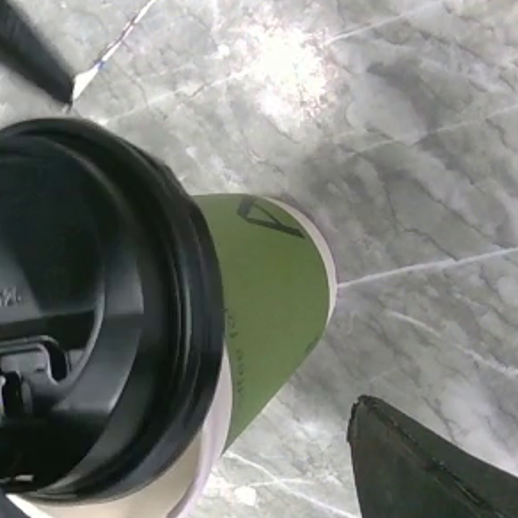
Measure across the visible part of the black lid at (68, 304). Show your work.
True size ~ 8.1 cm
Edge pixels: (27, 122), (112, 496)
Size in pixels = sqrt((112 - 27)**2 + (496 - 122)**2) = 384 px
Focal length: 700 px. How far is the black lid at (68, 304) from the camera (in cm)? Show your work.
Distance from the camera = focal length * true size / size in pixels = 700 * 8.1 / 384 = 14.8 cm
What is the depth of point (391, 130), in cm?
21.7
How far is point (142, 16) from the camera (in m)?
0.253
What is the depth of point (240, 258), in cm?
17.7
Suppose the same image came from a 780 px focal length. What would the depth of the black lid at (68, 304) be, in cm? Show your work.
Distance from the camera = focal length * true size / size in pixels = 780 * 8.1 / 384 = 16.5 cm
